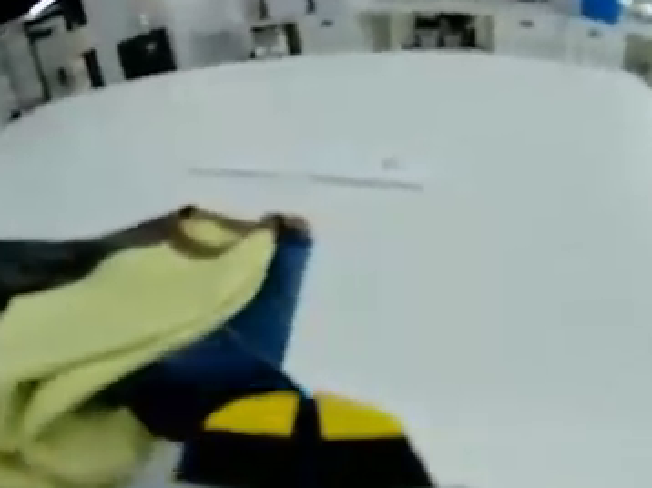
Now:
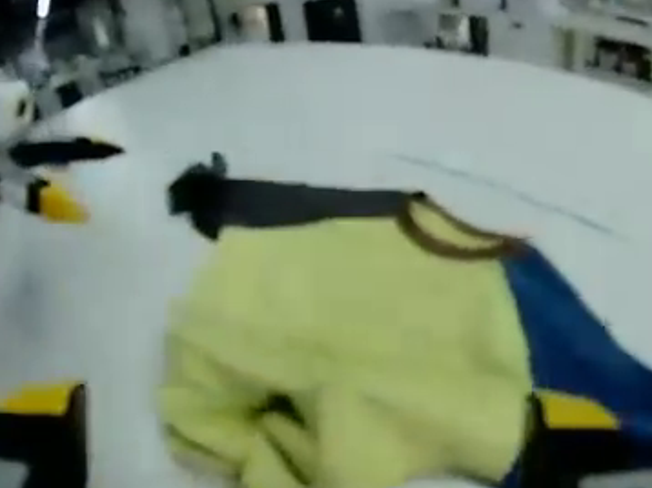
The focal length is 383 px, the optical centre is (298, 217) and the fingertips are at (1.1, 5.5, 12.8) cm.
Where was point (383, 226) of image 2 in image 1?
[155, 246]
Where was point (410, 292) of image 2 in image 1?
[174, 303]
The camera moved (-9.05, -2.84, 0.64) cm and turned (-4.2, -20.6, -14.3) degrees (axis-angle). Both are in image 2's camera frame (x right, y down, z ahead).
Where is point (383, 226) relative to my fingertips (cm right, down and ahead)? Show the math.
Same point in image 1: (155, 246)
Lens distortion: too large to triangulate
Depth by eye ≈ 36.6 cm
Right of the camera ≈ 8.3 cm
Down from the camera ≈ 0.9 cm
From the fingertips = (right, down, depth) - fingertips = (8.3, 0.9, 36.6) - (1.1, 5.5, 12.8) = (7.2, -4.6, 23.8) cm
Between the fingers? no
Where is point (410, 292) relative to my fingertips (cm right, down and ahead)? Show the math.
Same point in image 1: (174, 303)
Lens distortion: too large to triangulate
Depth by eye ≈ 29.0 cm
Right of the camera ≈ 8.9 cm
Down from the camera ≈ 5.9 cm
From the fingertips = (right, down, depth) - fingertips = (8.9, 5.9, 29.0) - (1.1, 5.5, 12.8) = (7.8, 0.4, 16.2) cm
Between the fingers? no
